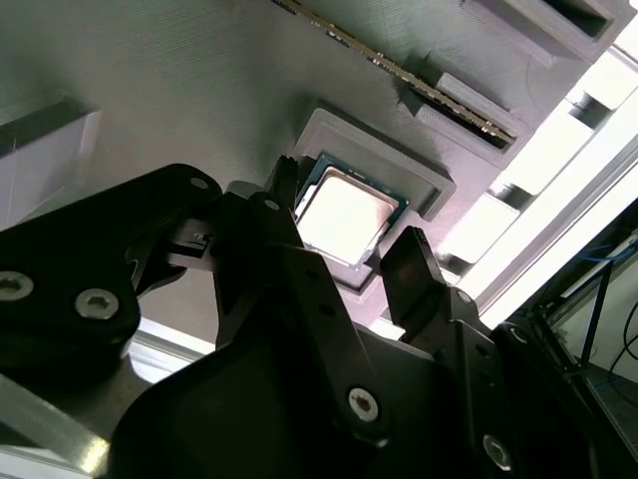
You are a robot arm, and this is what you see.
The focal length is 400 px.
What is the distance between point column 595, row 213 and point column 522, row 192, measured point to point in millimeters? Answer in a sentence.
Taking depth into account, point column 595, row 213 and point column 522, row 192 are 34 millimeters apart.
Let me know how far beyond point column 548, row 15 point column 595, row 213 sits along the viewing direction. Use millimeters. Answer in a sentence.
The depth offset of point column 595, row 213 relative to point column 548, row 15 is 64 millimeters.
Could you tell me how far apart point column 413, row 96 and point column 594, row 223 really are in millimeters? Answer in a sentence.
The distance of point column 413, row 96 from point column 594, row 223 is about 106 millimeters.
